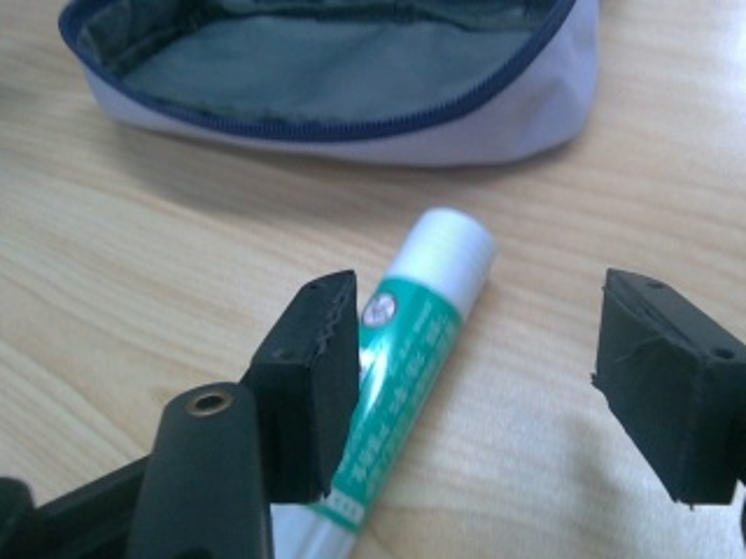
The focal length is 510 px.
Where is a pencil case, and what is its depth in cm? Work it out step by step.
Pixel: (411, 82)
Edge pixels: (89, 82), (593, 82)
Span in the image = 593 - 89 = 504 px
Real span: about 19.1 cm
Distance from the camera = focal length * real span / span in the image = 510 * 19.1 / 504 = 19.3 cm
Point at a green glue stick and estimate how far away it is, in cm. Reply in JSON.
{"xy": [416, 310], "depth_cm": 13.1}
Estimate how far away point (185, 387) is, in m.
0.149
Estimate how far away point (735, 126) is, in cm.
18.3
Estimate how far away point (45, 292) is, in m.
0.180
